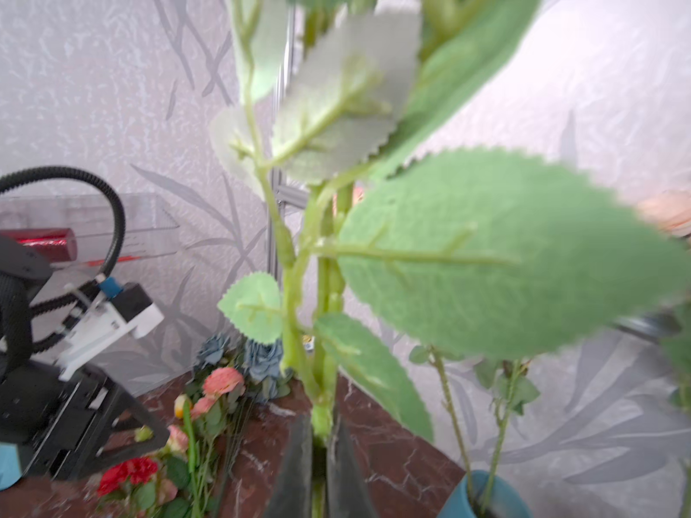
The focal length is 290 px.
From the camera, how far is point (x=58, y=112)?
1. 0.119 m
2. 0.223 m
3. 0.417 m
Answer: 3. 0.417 m
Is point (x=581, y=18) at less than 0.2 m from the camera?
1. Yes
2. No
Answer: 2. No
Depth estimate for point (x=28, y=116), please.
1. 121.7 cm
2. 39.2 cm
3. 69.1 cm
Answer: 2. 39.2 cm
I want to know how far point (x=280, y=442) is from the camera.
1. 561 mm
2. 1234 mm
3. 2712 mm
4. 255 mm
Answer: 1. 561 mm
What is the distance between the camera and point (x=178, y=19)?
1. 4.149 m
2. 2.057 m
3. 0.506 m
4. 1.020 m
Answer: 3. 0.506 m
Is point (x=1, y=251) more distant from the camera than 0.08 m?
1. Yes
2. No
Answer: 1. Yes
